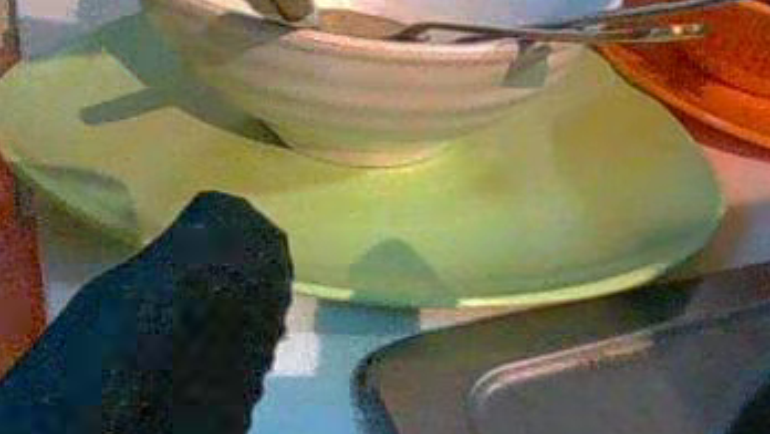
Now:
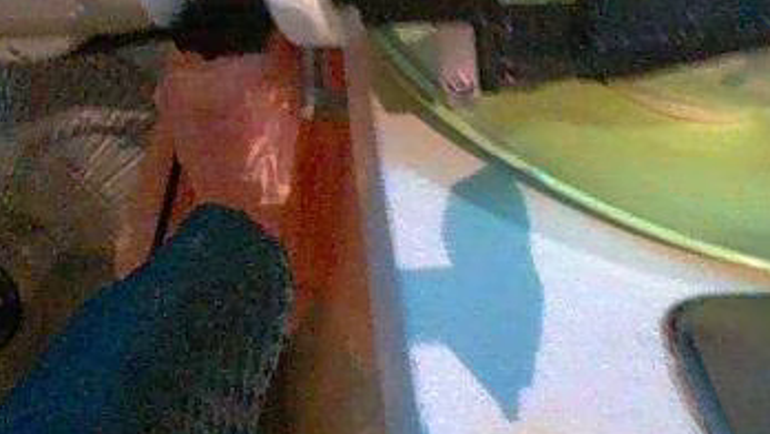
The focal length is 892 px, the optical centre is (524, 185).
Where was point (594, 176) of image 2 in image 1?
hidden
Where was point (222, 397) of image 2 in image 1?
on the gripper
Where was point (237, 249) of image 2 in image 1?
on the gripper
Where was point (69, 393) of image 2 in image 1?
on the gripper
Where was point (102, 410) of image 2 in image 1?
on the gripper
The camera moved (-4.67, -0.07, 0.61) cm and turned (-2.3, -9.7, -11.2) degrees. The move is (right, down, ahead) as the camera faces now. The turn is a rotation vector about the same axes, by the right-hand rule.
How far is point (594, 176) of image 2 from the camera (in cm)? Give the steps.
Match in image 1: hidden, so can't triangulate
Depth by eye ≈ 24.4 cm
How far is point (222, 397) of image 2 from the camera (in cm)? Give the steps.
Match in image 1: it moves with the camera, so can't triangulate
Depth by eye ≈ 8.2 cm
